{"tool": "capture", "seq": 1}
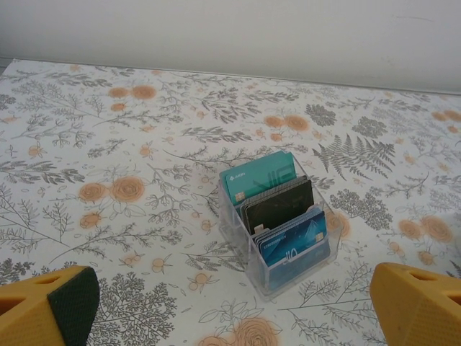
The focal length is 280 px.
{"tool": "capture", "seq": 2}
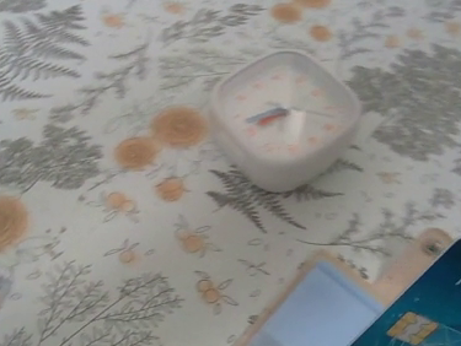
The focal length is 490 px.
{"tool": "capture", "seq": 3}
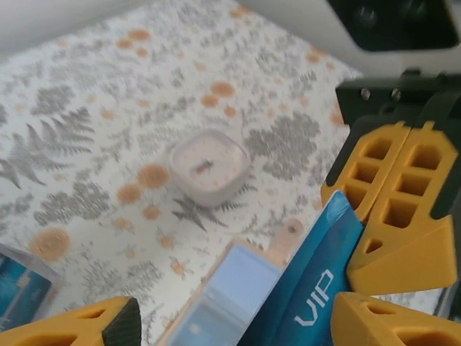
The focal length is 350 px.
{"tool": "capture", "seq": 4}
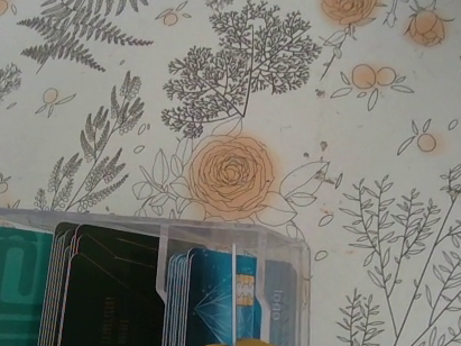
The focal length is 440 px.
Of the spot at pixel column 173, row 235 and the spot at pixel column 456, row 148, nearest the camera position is the spot at pixel column 173, row 235.
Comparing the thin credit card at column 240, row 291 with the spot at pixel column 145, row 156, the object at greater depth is the spot at pixel column 145, row 156.
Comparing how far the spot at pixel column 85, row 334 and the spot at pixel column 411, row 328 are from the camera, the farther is the spot at pixel column 411, row 328.
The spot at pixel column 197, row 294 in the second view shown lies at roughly 29.3 centimeters from the camera.
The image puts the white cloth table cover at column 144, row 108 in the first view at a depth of 45.2 centimeters.
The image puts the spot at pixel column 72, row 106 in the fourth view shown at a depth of 22.5 centimeters.
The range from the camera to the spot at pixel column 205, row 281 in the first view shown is 29.2 centimeters.
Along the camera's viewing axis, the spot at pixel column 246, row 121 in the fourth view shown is 21.2 centimeters out.
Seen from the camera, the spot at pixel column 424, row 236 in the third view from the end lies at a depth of 34.4 centimeters.
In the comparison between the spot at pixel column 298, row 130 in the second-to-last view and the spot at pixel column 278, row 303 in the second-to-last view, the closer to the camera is the spot at pixel column 278, row 303 in the second-to-last view.
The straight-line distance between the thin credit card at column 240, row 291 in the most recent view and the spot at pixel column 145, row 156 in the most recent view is 8.9 centimeters.
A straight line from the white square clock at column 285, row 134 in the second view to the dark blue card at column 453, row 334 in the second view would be 22.6 centimeters long.
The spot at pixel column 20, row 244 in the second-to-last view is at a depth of 37.7 centimeters.
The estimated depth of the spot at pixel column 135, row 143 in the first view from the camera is 40.1 centimeters.
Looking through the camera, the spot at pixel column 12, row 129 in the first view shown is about 38.6 centimeters away.
